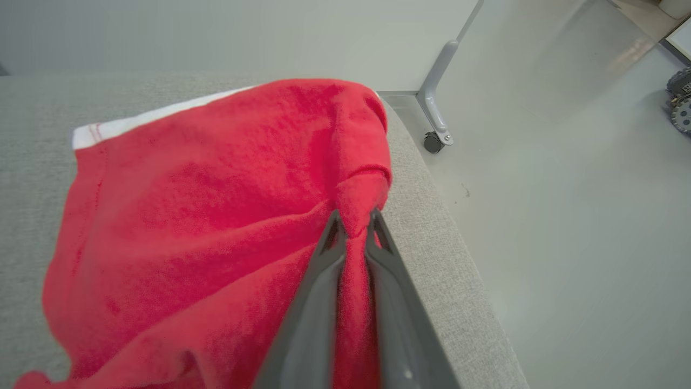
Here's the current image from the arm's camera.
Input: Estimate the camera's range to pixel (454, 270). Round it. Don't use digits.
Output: nine inches
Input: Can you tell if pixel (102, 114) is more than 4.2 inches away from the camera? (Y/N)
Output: Y
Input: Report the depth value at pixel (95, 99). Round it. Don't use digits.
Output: eight inches
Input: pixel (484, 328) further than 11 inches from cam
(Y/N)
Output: N
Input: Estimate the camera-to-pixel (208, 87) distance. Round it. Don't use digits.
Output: nine inches
